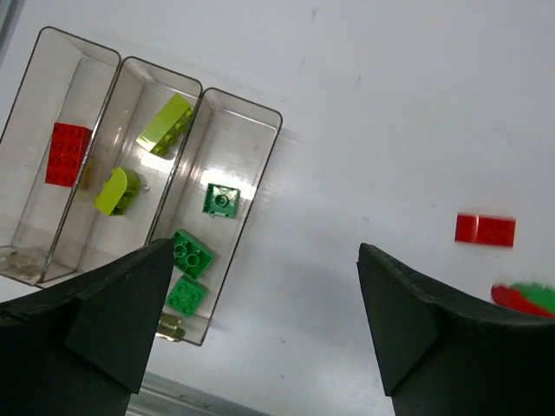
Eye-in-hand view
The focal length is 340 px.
(1) With respect to the gripper's fingertips, which is closer: the red lego seen at 70,140 or the small green lego seen at 122,186?
Solution: The small green lego.
(2) Looking at this photo, which direction (right or left) should the gripper shift to line up with the green brick seen at 187,294?
Solution: Left.
(3) In the image, to move the green brick seen at 187,294 to the small green lego seen at 122,186, is the direction down or up?
Solution: Up.
